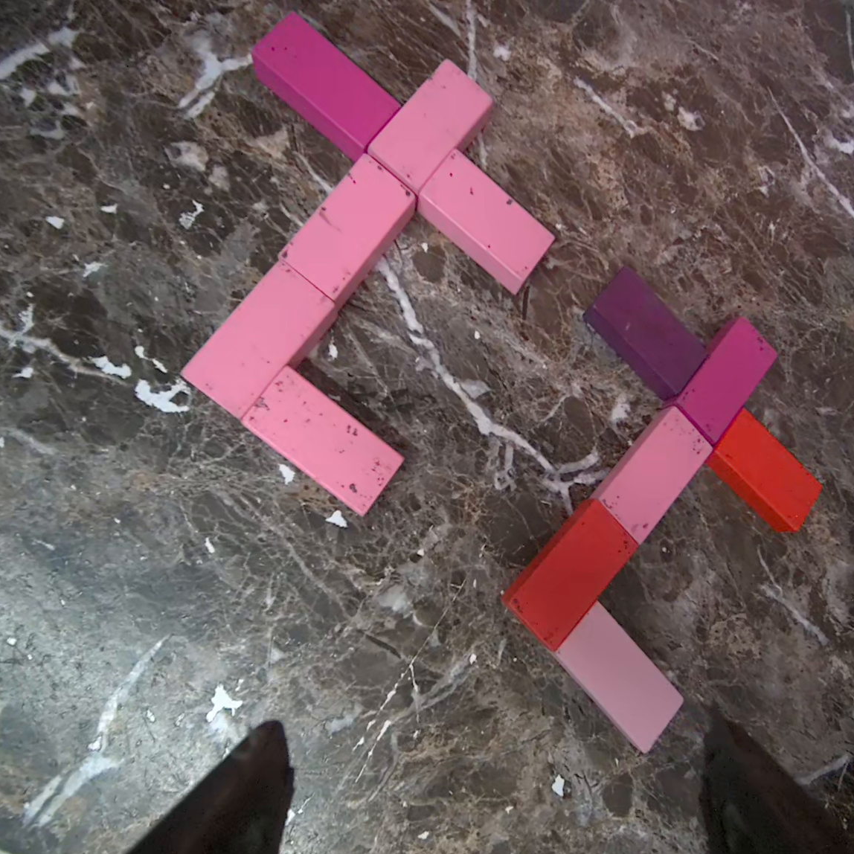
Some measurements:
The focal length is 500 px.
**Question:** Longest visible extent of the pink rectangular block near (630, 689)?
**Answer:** 5.9 cm

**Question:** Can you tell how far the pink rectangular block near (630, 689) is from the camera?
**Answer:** 22.5 cm

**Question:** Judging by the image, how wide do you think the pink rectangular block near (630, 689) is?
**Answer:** 3.0 cm

